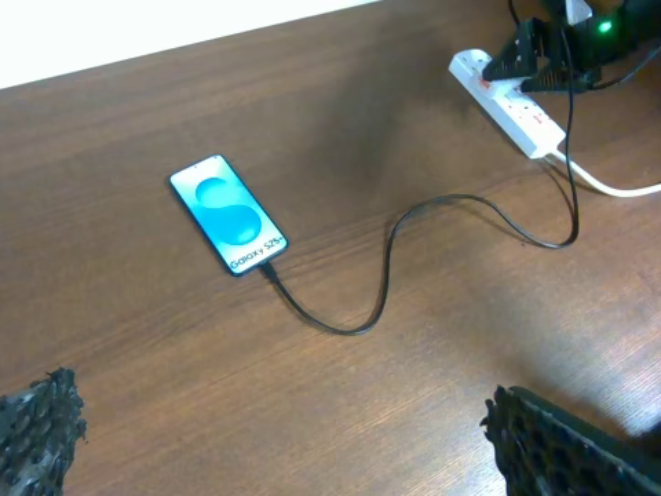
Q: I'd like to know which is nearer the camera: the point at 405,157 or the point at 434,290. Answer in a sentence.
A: In this photo, of the point at 405,157 and the point at 434,290, the one closer to the camera is the point at 434,290.
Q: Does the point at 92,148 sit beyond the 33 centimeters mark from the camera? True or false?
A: True
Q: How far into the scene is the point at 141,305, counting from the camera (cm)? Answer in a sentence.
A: Measured from the camera, the point at 141,305 is 45.4 centimeters away.
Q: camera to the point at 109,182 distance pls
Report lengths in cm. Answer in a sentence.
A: The distance between the camera and the point at 109,182 comes out to 51.8 centimeters.
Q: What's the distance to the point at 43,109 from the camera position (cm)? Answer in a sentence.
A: The camera depth at the point at 43,109 is 55.2 centimeters.
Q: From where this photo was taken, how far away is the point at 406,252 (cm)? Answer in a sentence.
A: In camera coordinates, the point at 406,252 has a depth of 54.6 centimeters.
